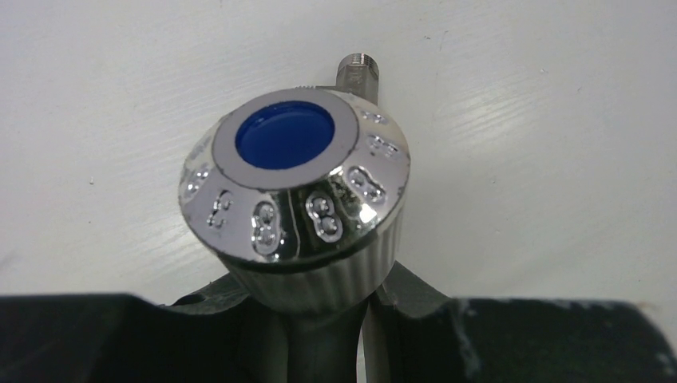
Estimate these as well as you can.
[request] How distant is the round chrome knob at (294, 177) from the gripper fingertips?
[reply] I'd put it at 9.4 cm.
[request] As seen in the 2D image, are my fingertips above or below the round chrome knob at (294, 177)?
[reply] In the 2D image, the fingertips are below the round chrome knob at (294, 177).
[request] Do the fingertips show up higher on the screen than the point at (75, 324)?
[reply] Yes.
